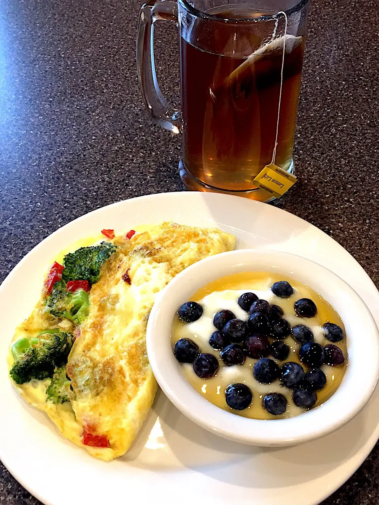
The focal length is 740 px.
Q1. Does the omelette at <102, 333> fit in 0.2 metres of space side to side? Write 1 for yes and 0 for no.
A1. 1

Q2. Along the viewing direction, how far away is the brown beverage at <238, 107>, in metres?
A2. Estimated at 0.49 metres.

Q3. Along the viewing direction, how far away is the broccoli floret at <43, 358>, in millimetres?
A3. 445 millimetres from the camera.

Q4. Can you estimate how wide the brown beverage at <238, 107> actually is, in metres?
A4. Looks like 0.08 metres.

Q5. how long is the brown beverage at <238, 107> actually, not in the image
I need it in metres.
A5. Estimated 0.12 metres.

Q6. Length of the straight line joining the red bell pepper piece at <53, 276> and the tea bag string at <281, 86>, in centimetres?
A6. approx 20 centimetres

